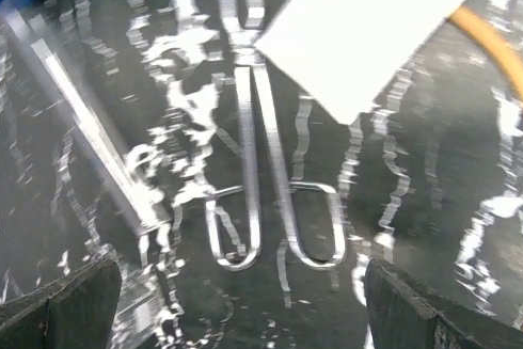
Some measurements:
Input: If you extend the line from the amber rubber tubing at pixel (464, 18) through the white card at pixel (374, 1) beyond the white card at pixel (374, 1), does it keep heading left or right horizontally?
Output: left
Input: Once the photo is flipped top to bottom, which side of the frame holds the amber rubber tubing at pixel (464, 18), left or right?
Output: right
